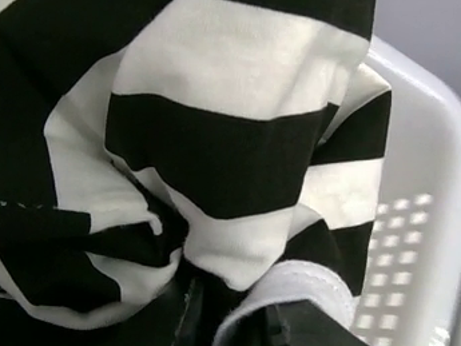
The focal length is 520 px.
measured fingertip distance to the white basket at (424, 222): 11 centimetres
